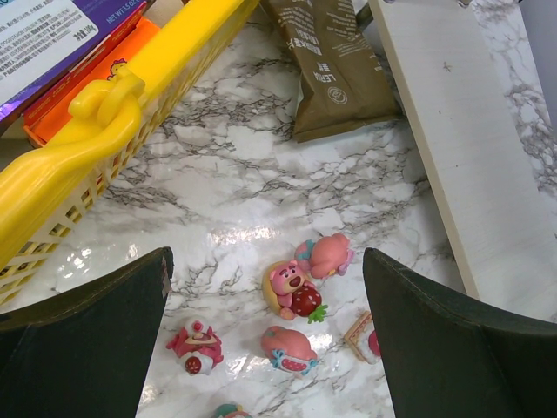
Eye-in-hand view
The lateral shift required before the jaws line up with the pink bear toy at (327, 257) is 5.5cm right.
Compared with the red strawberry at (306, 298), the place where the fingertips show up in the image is higher.
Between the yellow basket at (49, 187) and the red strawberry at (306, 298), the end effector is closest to the yellow basket.
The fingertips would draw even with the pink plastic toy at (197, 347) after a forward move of 1.5cm.
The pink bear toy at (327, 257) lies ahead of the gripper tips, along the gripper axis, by 11.0cm.
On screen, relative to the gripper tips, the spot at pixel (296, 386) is lower.
